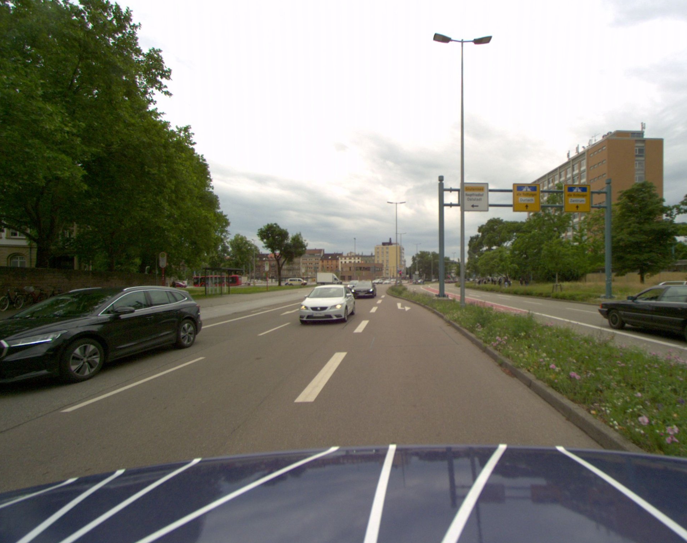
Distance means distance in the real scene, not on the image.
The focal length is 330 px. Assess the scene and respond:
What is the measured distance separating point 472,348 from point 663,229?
3507cm

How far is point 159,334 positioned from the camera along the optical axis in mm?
8062

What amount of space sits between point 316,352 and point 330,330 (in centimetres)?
335

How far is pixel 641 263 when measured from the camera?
2764 centimetres

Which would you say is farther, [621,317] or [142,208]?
[142,208]

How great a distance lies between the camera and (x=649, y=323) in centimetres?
723

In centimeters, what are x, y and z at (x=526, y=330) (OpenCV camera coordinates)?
(421, 134, 682)

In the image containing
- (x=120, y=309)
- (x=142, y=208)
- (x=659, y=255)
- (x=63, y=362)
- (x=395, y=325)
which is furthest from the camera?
(x=659, y=255)

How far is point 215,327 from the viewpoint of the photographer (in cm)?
1390

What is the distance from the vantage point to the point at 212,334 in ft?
40.0

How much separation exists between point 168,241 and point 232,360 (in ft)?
68.1

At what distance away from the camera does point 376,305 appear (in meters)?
20.7

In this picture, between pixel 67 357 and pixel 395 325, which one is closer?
pixel 67 357

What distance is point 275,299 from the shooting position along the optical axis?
30378 millimetres

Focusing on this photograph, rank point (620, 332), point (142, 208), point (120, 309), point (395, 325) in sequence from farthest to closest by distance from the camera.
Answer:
point (142, 208) → point (395, 325) → point (620, 332) → point (120, 309)

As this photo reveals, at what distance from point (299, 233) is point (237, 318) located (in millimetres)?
43956

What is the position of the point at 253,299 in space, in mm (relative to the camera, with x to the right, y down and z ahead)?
(-7199, 2409, 28881)

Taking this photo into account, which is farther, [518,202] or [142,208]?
[142,208]

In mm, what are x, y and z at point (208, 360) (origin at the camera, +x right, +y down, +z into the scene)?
(-2983, 2038, 7986)

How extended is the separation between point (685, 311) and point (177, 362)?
11.7 meters

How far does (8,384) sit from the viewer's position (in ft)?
18.6

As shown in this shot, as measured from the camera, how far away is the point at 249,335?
1130cm

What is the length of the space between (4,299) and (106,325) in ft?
54.6
